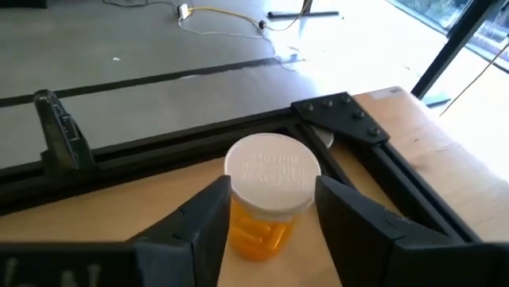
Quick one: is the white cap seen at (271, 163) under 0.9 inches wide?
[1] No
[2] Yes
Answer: 1
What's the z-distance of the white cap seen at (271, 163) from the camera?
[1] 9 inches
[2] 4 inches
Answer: 2
